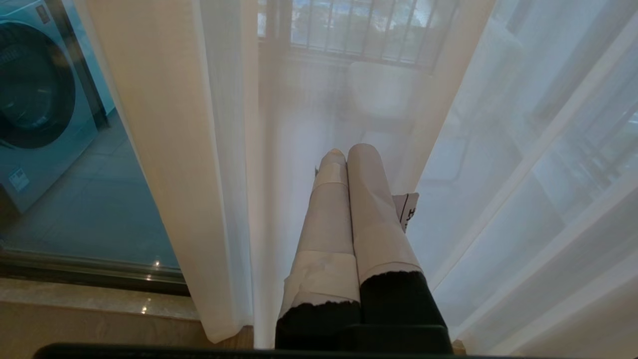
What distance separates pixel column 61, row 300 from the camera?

Along the camera's viewing axis, pixel column 61, row 300 is 103.8 centimetres out.

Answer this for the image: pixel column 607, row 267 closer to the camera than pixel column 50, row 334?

yes

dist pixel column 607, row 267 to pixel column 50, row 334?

The 3D distance between pixel column 607, row 267 and pixel column 50, row 334 comes to 155.8 centimetres.

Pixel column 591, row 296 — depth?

In camera coordinates, pixel column 591, row 296 has a depth of 80.8 centimetres.

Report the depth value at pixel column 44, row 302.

Seen from the camera, pixel column 44, row 302 lies at a depth of 102.4 centimetres.

